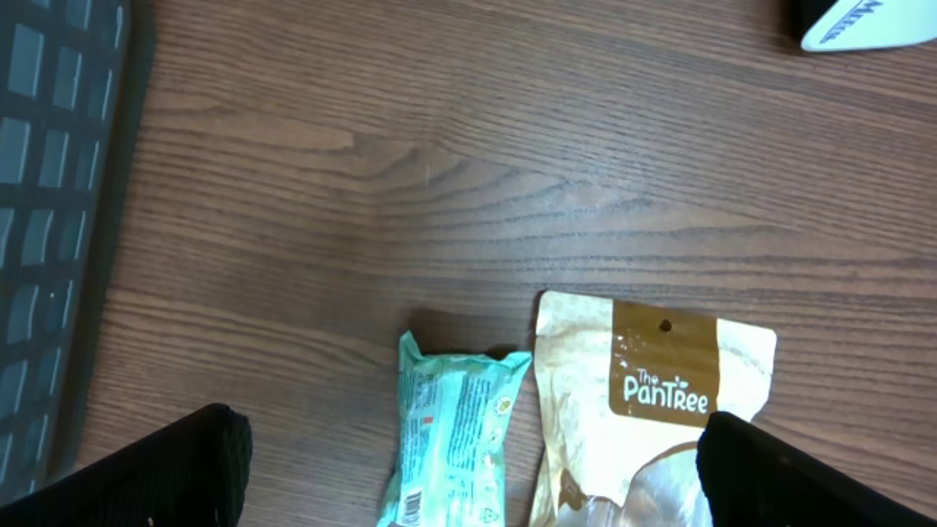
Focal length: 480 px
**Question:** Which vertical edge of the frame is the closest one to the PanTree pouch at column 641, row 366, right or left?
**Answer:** right

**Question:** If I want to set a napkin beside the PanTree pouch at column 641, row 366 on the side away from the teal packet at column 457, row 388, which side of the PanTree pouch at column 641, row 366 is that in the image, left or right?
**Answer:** right

